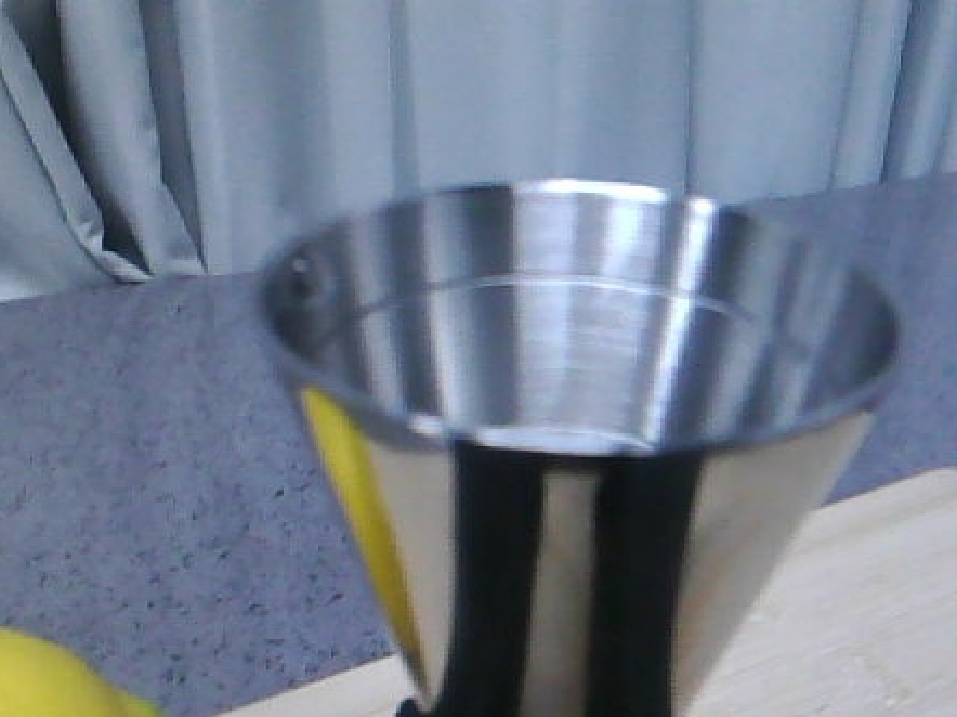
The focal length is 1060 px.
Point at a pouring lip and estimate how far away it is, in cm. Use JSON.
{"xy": [410, 427], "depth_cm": 6.1}
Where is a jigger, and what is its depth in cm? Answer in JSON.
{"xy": [583, 395], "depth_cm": 10.6}
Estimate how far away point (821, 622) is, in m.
0.29
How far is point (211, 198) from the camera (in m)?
0.52
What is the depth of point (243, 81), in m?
0.50
